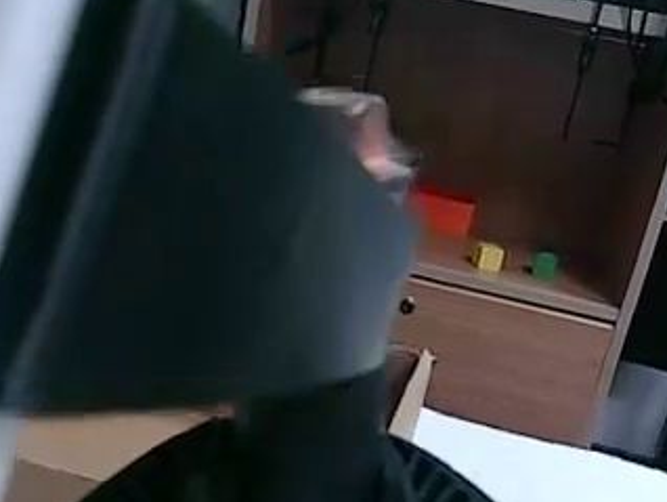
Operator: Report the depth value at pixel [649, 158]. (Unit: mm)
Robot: 1179 mm
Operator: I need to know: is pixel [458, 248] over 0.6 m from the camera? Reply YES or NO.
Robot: YES
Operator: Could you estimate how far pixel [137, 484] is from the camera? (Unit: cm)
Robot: 11.7 cm
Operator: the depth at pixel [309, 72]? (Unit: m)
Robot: 1.378 m
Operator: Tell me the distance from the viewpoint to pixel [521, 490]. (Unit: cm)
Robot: 38.6 cm
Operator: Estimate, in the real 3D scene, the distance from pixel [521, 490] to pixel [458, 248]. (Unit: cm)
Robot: 91.5 cm
